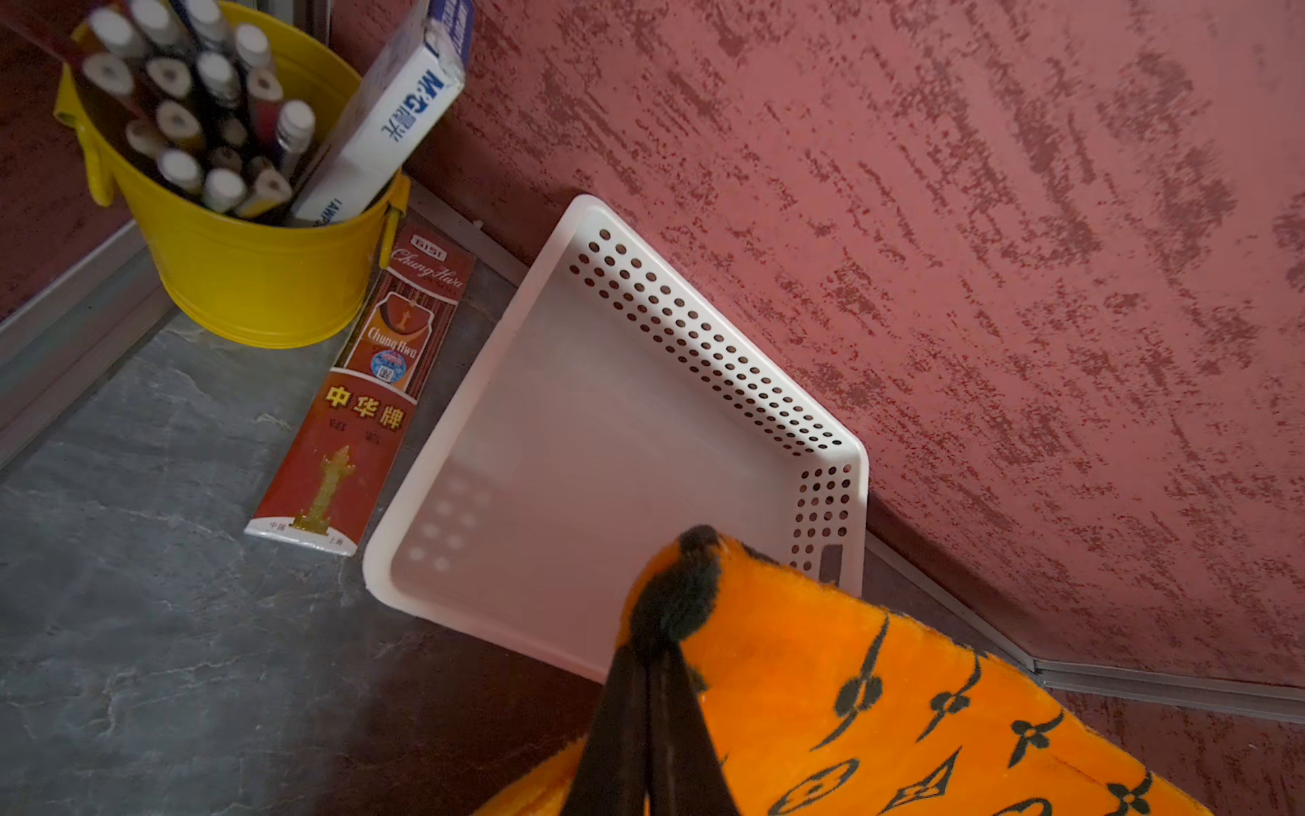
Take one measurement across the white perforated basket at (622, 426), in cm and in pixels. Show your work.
Physical size ~ 25.7 cm
Opposite edges: (554, 664), (748, 341)
Apparent size = sqrt((748 - 554)**2 + (664 - 341)**2) = 377 px
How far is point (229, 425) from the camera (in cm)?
23.5
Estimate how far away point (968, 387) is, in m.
0.346
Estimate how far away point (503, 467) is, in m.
0.308
